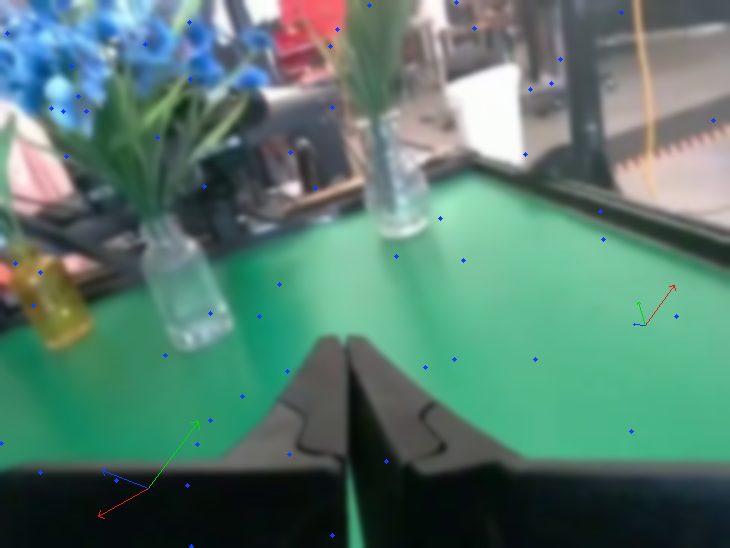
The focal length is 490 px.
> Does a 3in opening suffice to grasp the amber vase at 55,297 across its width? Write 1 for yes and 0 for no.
1
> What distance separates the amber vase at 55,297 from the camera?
23in
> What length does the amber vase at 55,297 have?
5in
